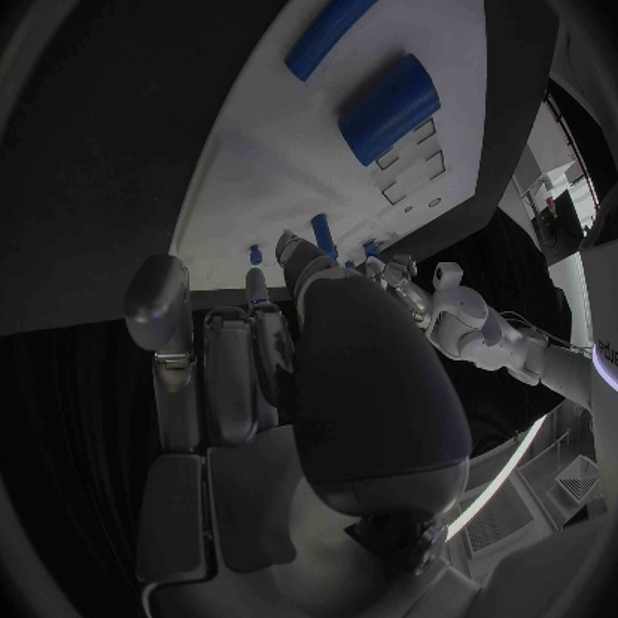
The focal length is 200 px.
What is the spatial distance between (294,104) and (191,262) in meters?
0.17

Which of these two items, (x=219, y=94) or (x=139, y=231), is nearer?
(x=219, y=94)

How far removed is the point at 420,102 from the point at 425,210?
0.23 m

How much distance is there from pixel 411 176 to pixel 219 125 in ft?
0.55

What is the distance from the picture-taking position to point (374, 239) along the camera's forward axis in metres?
0.32

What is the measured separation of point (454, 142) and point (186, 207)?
25.4 cm

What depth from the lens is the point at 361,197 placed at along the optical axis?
0.664ft

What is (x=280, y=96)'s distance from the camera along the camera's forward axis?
85 millimetres

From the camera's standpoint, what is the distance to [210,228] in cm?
14.6

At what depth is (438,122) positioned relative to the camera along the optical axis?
0.396 ft

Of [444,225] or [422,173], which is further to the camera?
[444,225]

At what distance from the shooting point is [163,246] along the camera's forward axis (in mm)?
163

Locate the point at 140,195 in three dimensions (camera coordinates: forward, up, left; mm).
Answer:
(107, 66, 124)

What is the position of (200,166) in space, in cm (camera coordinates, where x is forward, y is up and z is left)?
(10.8, 7.6, 7.2)

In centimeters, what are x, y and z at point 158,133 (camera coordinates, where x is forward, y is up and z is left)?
(8.0, 8.2, 8.8)

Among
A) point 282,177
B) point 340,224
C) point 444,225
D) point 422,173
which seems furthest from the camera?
point 444,225

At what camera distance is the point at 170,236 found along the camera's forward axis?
6.18 inches

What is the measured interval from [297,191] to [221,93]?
0.08 metres

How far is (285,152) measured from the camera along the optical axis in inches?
4.82

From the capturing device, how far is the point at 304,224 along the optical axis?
19.5cm

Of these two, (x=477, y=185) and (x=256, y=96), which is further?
(x=477, y=185)

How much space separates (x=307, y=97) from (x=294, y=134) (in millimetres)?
24

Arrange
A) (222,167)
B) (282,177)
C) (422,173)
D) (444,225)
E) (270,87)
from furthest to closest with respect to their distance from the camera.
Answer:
1. (444,225)
2. (422,173)
3. (282,177)
4. (222,167)
5. (270,87)
